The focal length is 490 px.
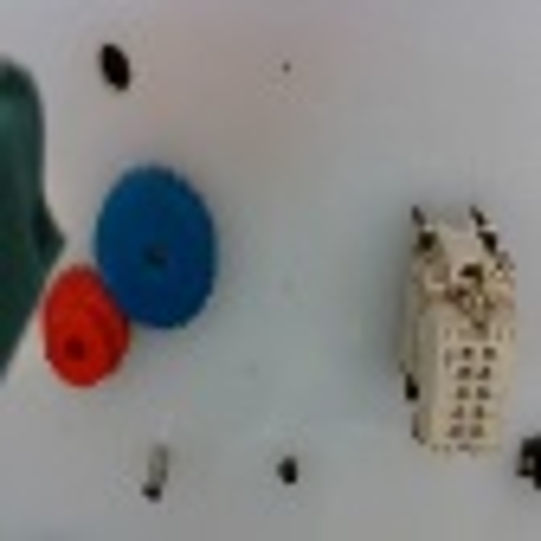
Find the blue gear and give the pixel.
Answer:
[157, 247]

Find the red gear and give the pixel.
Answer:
[86,325]

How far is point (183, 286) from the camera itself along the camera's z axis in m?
0.333
